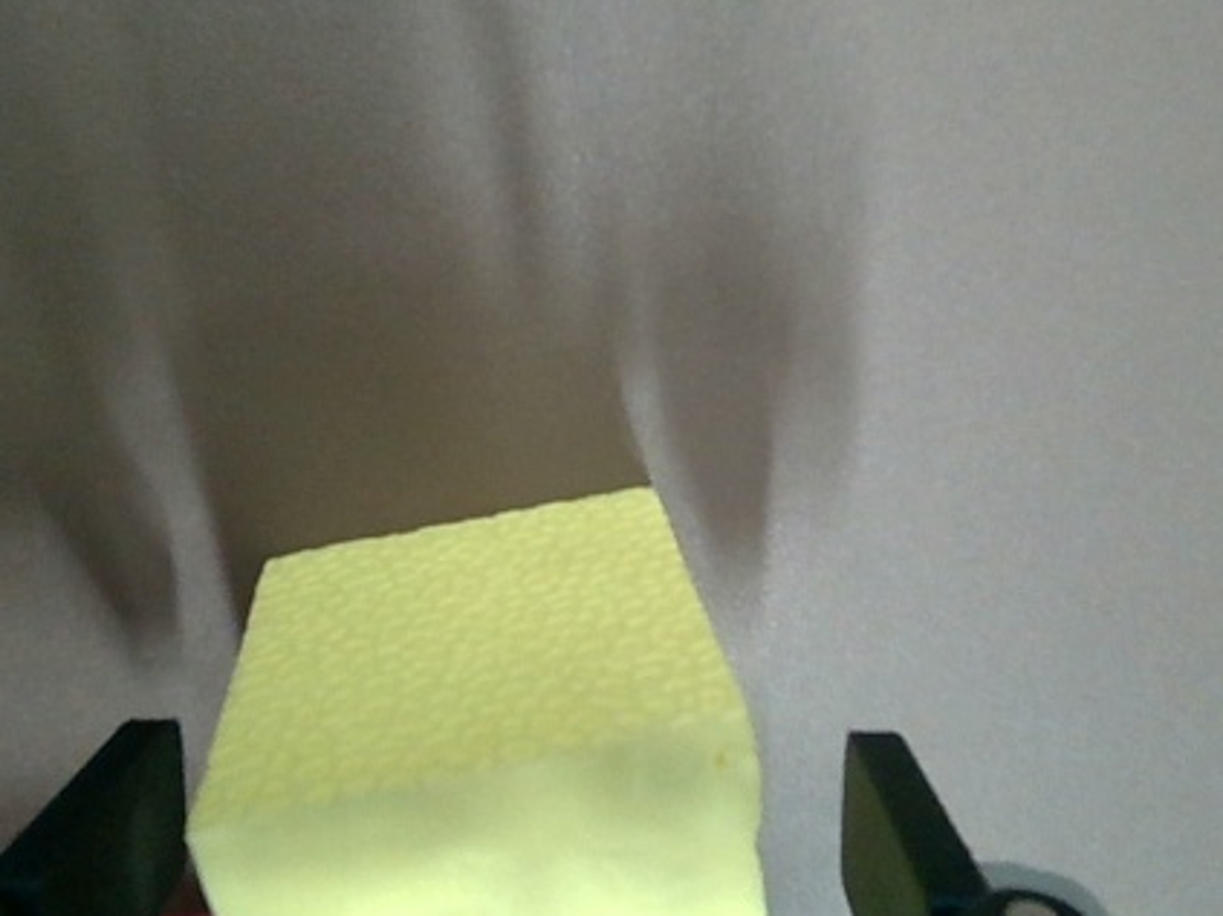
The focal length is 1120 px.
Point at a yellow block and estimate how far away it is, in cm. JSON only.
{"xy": [472, 827], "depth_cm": 11.3}
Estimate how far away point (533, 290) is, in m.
0.158
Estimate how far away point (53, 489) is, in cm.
15.9
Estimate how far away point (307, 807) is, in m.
0.110
